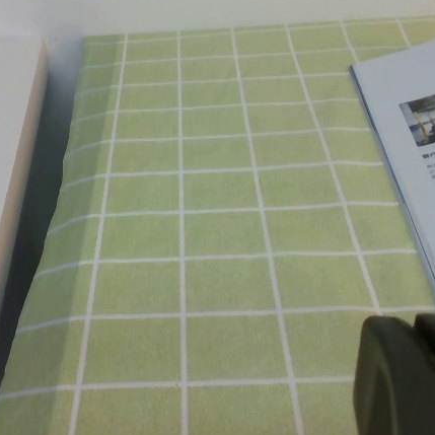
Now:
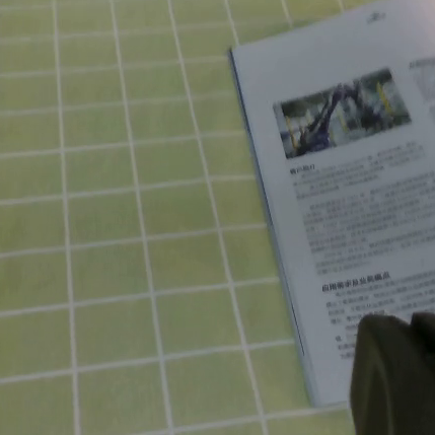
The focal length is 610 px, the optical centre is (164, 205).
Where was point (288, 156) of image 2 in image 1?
[419, 144]
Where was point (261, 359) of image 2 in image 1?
hidden
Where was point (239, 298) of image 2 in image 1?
[369, 263]
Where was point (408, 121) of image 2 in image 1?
out of view
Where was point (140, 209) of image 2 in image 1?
[257, 185]
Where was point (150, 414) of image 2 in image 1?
[267, 361]
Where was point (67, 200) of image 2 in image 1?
[182, 175]
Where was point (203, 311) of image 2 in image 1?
[327, 272]
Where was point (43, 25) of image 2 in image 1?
[167, 52]
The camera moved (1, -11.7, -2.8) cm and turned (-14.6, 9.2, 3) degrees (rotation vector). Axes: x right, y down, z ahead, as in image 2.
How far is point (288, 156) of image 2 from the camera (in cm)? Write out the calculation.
Match in image 1: (419, 144)
Lens distortion: small
Corrected for the turn = (419, 144) rotated by (14.6, -9.2, -3) degrees = (314, -24)
Parallax in y = -24 − 156 = -180 px
Pixels from centre = -24 − 205 = -229 px
Depth = (focal length × move down − pixels from centre × move ahead) / parallax = (610 × (-11.7) − (-229) × (-2.8)) / (-180) = (-7137 − 641.2) / (-180) = -7778.2 / (-180) = 43.2 cm
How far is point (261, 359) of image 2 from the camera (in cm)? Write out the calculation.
Match in image 1: hidden, so can't triangulate
Depth ≈ 35.1 cm
